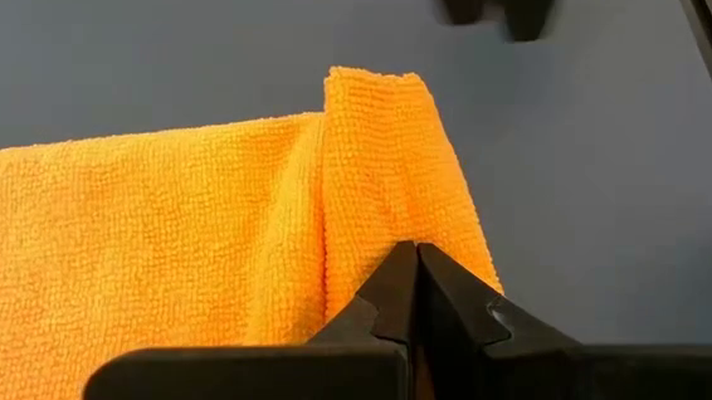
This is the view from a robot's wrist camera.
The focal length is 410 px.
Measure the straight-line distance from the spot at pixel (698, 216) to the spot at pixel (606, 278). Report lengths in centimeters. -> About 4.1 centimeters, straight-line.
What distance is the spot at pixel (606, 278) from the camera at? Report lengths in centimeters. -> Maybe 11.0 centimeters.
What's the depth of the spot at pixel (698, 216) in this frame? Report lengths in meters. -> Roughly 0.119 meters from the viewpoint.
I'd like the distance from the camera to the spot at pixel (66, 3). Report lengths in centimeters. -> The camera is 15.1 centimeters from the spot at pixel (66, 3).
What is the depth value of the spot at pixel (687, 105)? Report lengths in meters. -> The depth is 0.140 meters.
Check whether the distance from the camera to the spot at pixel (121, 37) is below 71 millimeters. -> No
